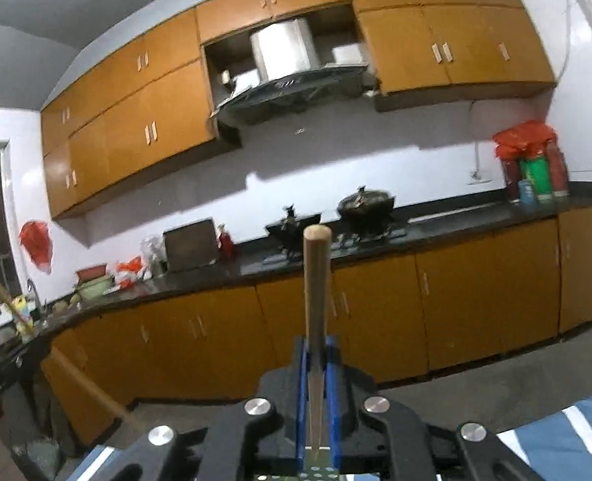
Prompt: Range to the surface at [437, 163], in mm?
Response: 1772 mm

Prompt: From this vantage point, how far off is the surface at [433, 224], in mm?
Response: 1515 mm

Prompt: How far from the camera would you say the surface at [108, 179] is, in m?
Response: 1.805 m

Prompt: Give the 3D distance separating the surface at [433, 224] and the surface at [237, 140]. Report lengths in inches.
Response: 50.4 in

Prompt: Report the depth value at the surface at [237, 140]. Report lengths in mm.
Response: 1913 mm

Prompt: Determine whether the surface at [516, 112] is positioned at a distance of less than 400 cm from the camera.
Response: yes

